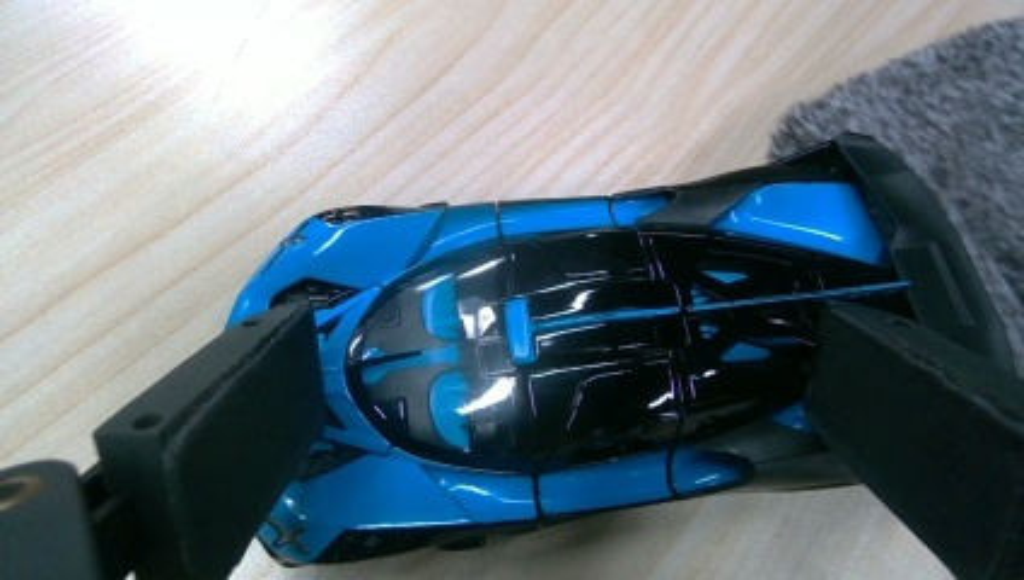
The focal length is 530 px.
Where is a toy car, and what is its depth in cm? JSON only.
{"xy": [566, 339], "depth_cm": 9.5}
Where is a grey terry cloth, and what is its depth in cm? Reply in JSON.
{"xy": [935, 102], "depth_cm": 16.0}
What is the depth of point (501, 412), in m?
0.093
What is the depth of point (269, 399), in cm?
7.2
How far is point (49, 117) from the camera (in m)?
0.143
